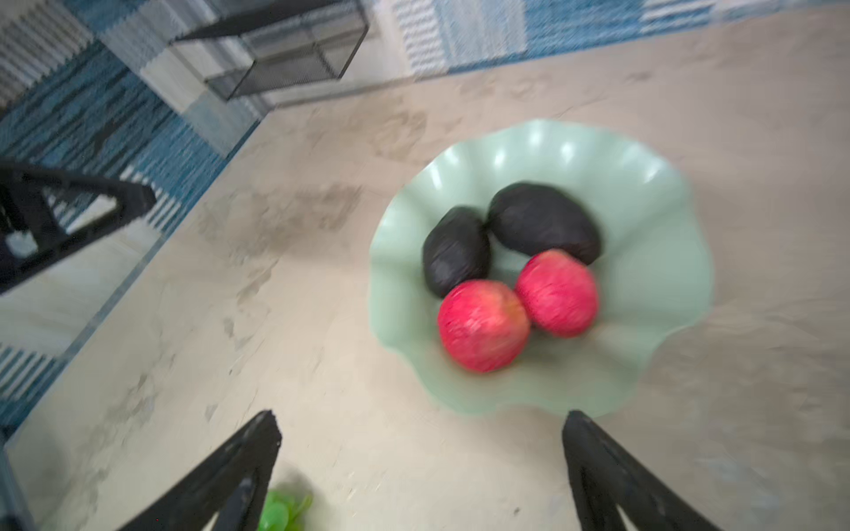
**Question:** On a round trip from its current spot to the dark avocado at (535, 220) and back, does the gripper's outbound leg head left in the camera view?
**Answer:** no

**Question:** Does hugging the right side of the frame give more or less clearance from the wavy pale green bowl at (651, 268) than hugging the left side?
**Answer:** less

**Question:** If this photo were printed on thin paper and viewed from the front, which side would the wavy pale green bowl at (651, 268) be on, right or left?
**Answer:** right

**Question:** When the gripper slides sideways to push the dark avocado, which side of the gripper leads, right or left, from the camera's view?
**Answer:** right

